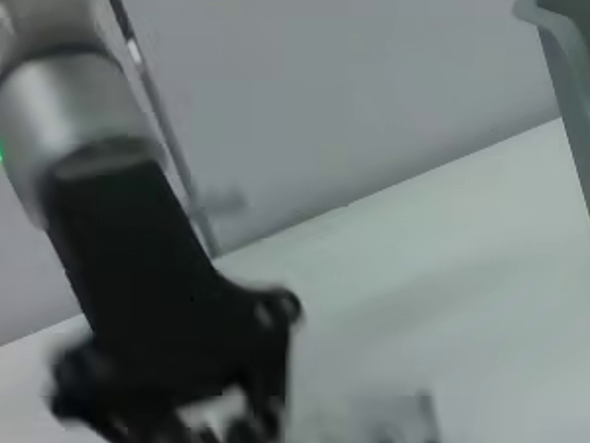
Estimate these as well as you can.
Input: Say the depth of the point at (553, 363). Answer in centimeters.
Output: 59.0
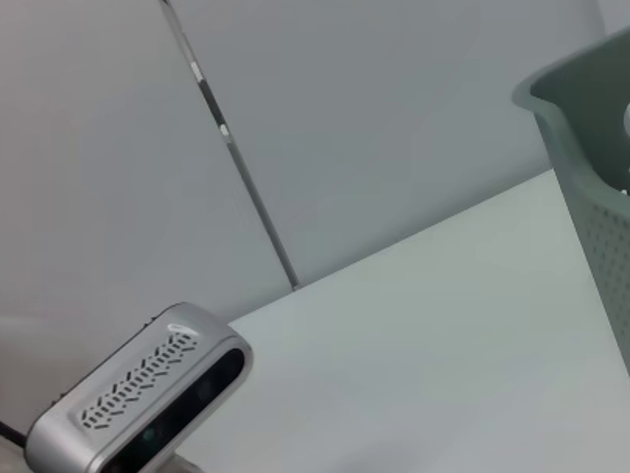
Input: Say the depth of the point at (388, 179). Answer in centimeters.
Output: 87.9
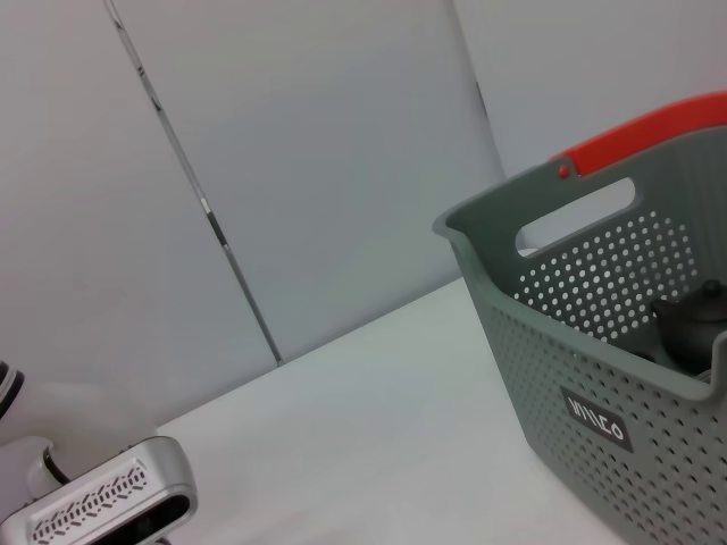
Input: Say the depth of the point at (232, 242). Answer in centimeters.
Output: 82.1
